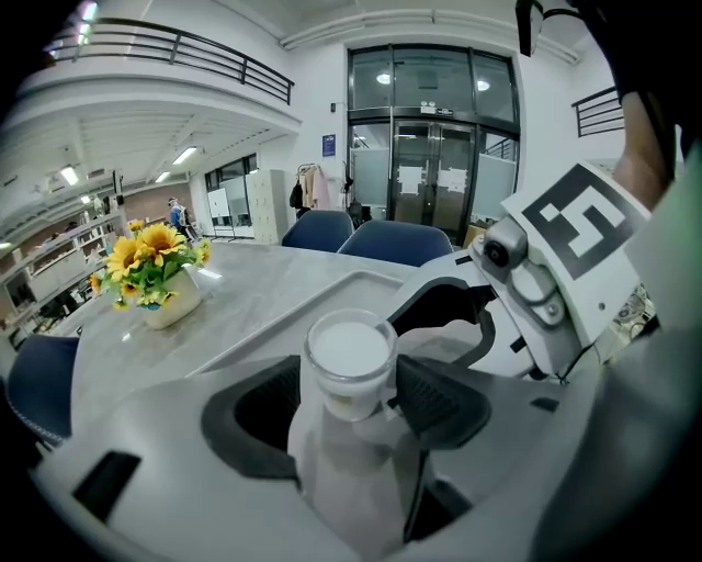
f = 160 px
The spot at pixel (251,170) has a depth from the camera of 3.79 metres.
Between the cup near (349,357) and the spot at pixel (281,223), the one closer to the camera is the cup near (349,357).
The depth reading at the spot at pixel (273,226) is 3.59 metres.
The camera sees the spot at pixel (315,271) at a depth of 0.39 metres.
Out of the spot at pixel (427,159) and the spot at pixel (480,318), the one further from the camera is the spot at pixel (427,159).
